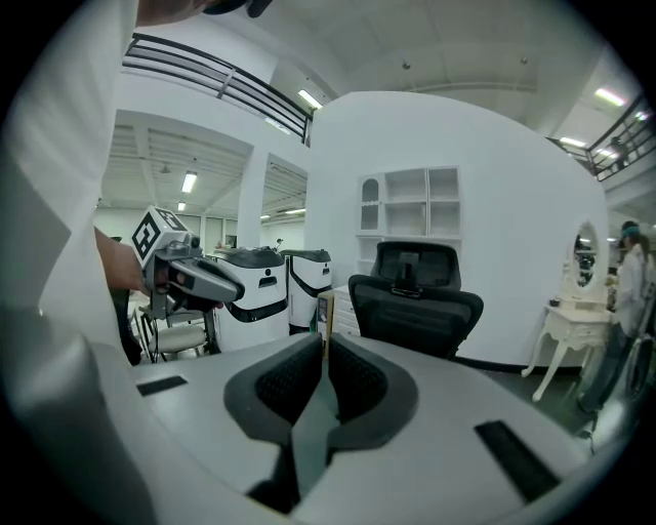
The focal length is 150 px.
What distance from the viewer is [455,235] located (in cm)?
107.9

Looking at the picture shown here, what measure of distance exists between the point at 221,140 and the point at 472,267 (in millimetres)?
3026

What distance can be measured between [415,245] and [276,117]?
2.845 m

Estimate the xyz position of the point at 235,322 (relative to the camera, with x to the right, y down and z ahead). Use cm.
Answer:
(-64.5, 45.7, 93.1)

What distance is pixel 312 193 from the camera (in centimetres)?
229.8

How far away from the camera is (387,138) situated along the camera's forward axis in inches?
60.47

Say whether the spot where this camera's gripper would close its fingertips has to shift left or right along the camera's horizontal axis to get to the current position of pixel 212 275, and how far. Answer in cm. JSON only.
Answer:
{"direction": "left", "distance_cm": 15.8}

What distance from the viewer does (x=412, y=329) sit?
524mm

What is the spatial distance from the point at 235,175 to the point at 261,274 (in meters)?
2.920

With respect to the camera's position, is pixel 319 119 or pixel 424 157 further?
pixel 319 119

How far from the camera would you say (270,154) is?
1823 mm

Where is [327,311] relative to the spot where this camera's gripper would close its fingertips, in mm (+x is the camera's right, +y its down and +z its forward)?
(-2, 463, 1309)

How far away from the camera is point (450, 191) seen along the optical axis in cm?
114.0

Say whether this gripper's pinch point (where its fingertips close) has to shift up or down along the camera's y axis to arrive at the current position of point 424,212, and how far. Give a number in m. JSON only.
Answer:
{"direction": "up", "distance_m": 0.443}

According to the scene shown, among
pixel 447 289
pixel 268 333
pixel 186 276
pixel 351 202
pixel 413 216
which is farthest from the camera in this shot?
pixel 351 202

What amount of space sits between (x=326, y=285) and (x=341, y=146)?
1.941 metres

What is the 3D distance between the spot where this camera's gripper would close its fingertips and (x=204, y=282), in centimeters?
17.2

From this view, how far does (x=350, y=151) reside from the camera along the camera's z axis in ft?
6.100

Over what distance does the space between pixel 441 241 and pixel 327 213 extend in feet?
4.751

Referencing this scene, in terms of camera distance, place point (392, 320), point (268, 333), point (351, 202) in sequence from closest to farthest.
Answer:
point (392, 320)
point (268, 333)
point (351, 202)

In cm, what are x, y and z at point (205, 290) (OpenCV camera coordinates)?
(-16.7, 4.6, 17.5)

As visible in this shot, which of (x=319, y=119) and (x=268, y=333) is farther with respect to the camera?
(x=319, y=119)

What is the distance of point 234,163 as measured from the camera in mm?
2320

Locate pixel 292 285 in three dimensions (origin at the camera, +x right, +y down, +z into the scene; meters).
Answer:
(-0.391, 0.316, 1.650)

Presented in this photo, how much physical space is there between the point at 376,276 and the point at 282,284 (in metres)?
0.903

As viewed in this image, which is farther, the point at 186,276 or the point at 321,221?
the point at 321,221

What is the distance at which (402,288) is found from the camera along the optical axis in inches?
19.01
